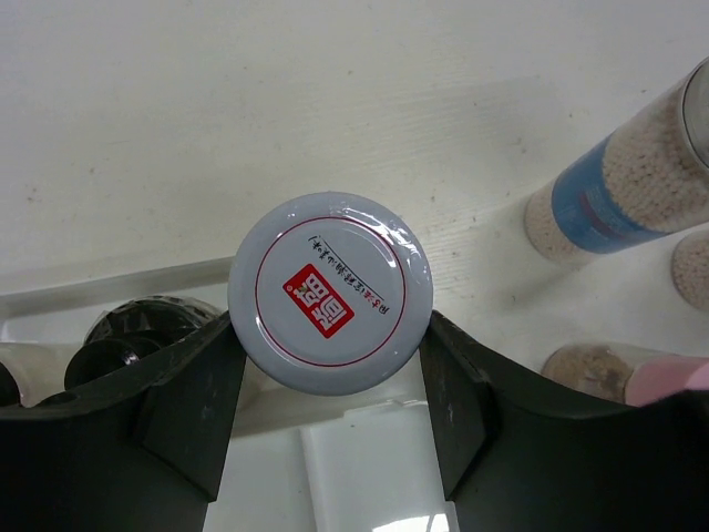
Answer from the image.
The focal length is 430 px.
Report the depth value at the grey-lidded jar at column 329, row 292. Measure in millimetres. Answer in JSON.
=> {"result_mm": 129}
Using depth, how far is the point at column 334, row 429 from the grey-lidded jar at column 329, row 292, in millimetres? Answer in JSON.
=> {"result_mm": 163}
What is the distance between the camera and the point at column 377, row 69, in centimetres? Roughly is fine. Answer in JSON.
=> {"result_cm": 31}
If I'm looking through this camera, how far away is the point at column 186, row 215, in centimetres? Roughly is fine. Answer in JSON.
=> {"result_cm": 29}
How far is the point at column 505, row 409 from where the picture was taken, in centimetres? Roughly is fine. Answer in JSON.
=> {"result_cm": 7}
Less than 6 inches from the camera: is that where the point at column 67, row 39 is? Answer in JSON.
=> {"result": false}
